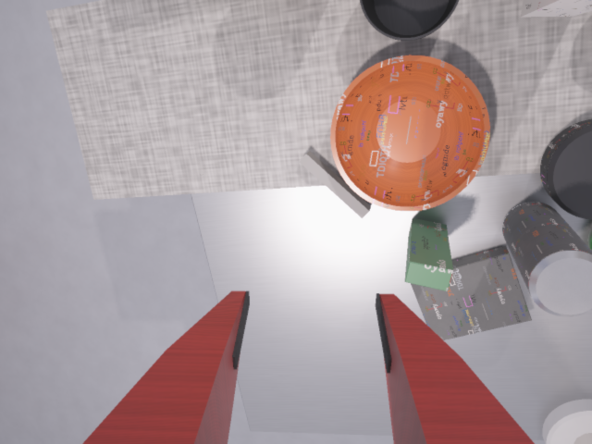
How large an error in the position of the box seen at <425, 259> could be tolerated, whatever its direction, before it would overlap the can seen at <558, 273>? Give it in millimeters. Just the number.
52
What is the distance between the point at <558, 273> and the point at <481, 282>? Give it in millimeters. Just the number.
135
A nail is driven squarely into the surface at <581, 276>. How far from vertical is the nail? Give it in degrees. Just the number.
0
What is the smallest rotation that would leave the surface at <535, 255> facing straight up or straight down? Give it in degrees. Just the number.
90
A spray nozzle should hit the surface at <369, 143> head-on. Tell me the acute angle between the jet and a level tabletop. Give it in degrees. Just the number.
56
